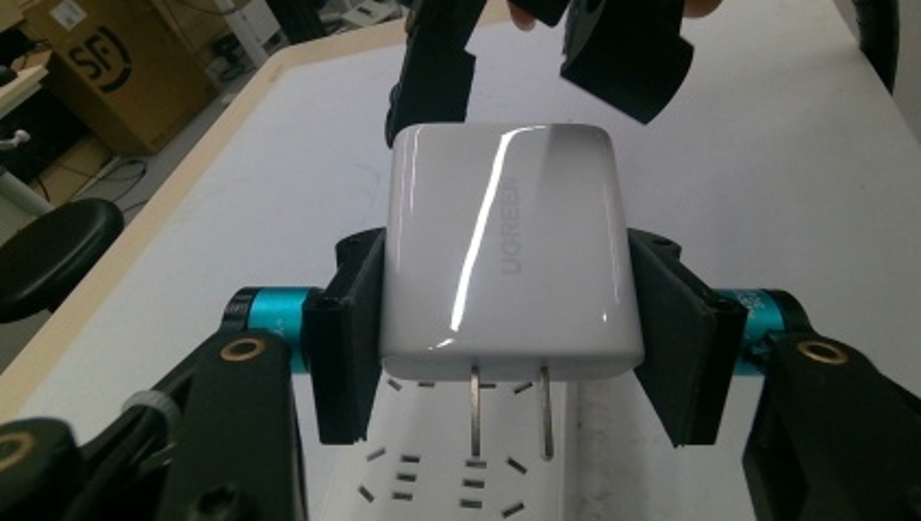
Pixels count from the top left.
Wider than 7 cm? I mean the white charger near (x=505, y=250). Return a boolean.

false

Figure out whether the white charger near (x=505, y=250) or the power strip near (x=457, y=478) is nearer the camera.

white charger

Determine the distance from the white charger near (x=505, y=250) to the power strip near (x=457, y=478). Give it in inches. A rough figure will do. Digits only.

4

